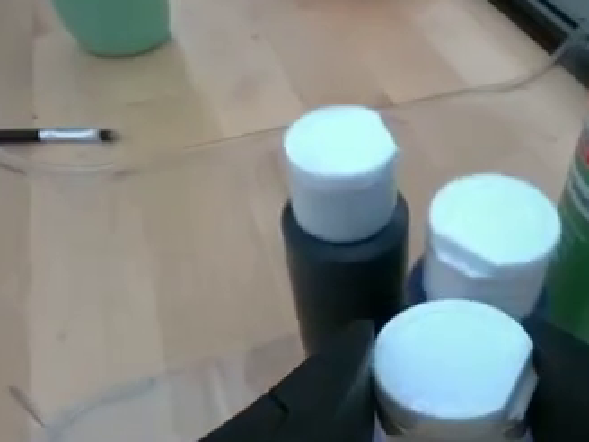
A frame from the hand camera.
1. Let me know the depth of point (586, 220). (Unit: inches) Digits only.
6
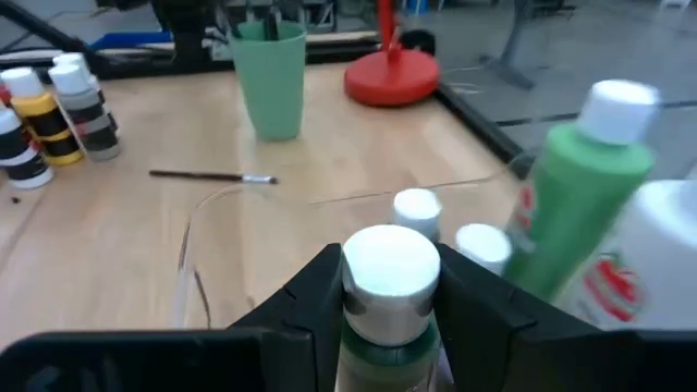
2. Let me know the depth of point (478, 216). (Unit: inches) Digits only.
14
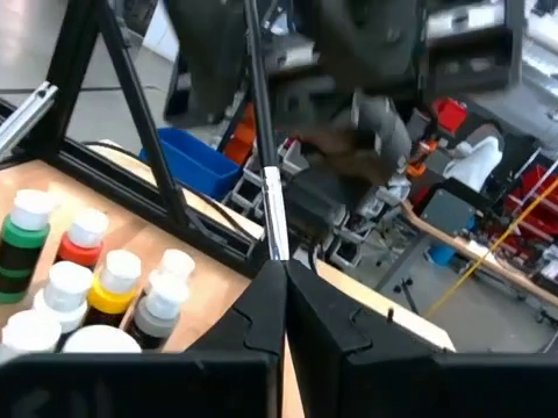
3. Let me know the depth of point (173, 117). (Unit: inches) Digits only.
9
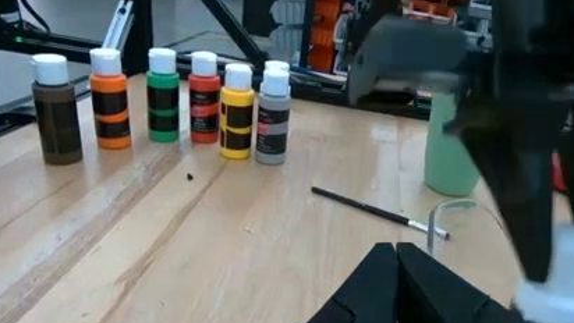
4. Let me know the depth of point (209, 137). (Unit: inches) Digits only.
21
